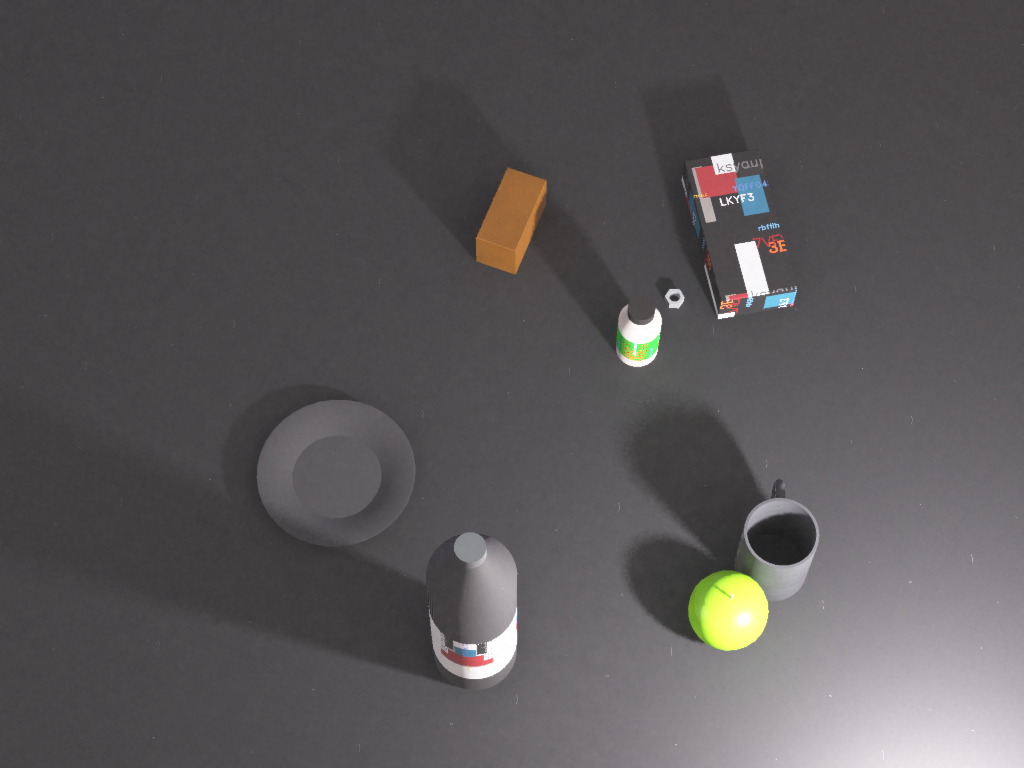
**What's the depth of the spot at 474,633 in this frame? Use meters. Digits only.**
2.09

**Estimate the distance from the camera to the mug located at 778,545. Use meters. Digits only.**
2.33

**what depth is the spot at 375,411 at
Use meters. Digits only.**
2.38

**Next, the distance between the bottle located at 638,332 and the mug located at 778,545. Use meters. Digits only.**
0.28

